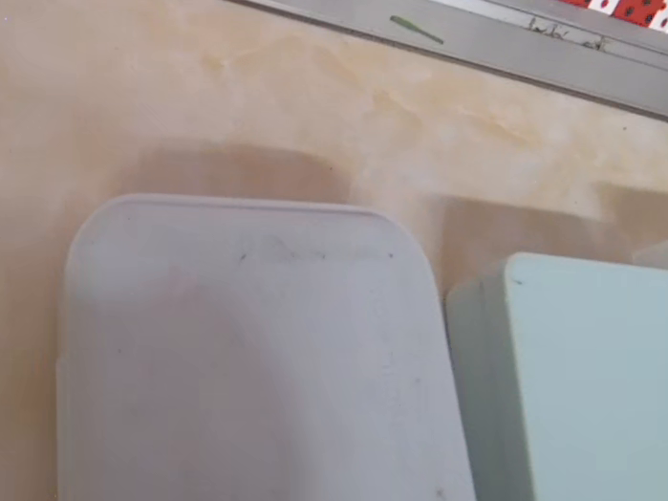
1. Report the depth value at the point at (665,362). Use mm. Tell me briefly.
Around 195 mm.
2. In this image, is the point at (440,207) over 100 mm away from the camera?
yes
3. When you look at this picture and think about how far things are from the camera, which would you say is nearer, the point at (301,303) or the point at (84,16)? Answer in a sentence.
It's the point at (301,303).
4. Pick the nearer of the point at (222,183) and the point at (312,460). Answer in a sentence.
The point at (312,460) is in front.
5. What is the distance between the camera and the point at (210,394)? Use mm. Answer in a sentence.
The depth is 131 mm.
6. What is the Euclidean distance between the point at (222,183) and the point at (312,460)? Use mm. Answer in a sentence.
I'd say 79 mm.
